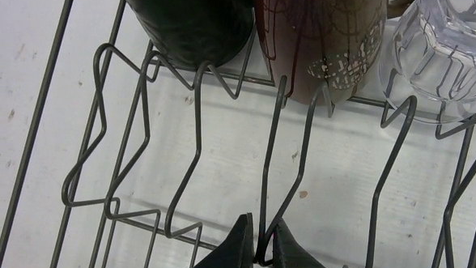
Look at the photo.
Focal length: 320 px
After turning the image 90 degrees clockwise, is the black mug at pixel <197, 22> above or below the brown mug at pixel <320, 27>? Return JSON.
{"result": "above"}
If the rack at pixel <155, 61> were nudged away from the picture's centre line, which way would it travel, right or left? Return JSON.
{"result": "left"}
If a person has spotted the black mug at pixel <197, 22>, is looking leftward in the picture the right advice for finding the brown mug at pixel <320, 27>? Return JSON.
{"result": "no"}
